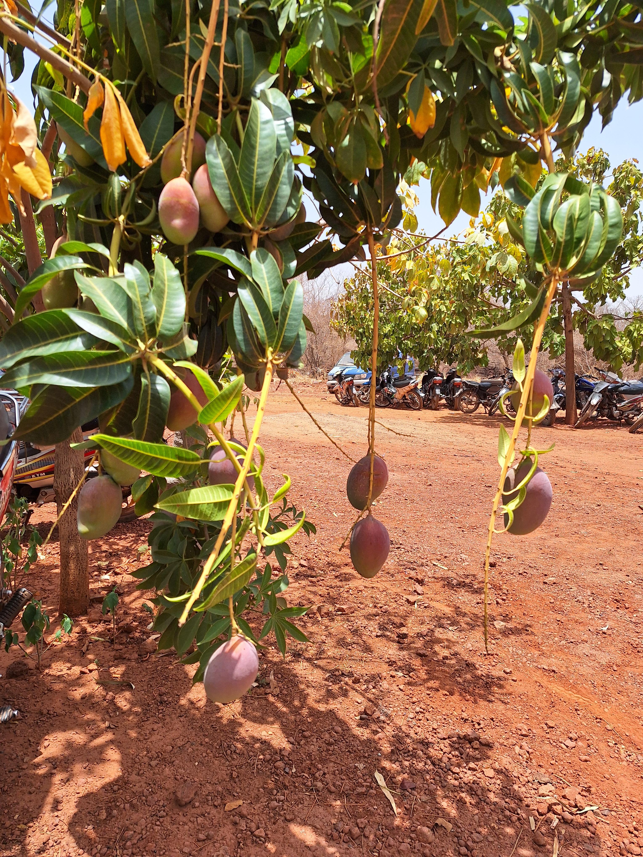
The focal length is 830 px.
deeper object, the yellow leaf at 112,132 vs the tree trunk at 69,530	the tree trunk
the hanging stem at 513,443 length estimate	54.1 centimetres
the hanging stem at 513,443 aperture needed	0.8 centimetres
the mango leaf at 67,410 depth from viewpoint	112.4 centimetres
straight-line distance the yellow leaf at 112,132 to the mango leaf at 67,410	41.6 centimetres
